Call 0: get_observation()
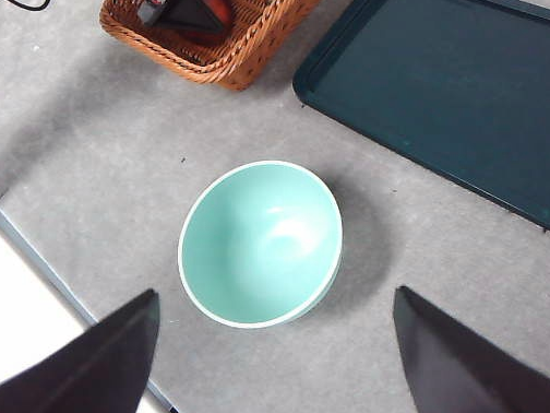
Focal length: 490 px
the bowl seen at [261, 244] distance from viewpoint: 39.0 cm
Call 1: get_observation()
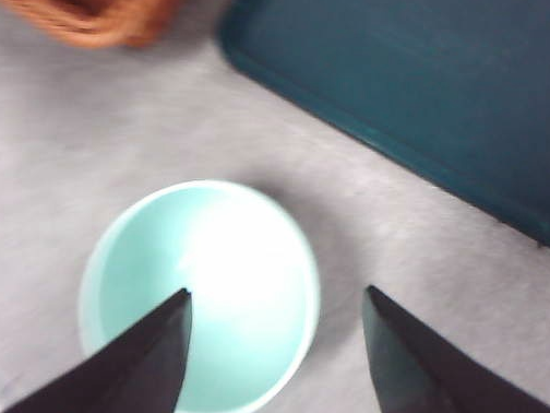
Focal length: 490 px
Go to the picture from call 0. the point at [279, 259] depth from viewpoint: 38.3 cm
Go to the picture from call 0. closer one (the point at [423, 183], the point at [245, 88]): the point at [423, 183]
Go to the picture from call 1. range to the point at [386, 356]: 10.2 cm
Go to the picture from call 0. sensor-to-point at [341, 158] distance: 40.4 cm
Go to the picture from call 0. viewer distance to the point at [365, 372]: 33.4 cm
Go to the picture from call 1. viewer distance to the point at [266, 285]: 29.9 cm
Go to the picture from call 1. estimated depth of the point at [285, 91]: 31.5 cm
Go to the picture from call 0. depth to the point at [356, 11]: 45.3 cm
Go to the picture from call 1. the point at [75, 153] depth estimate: 33.8 cm
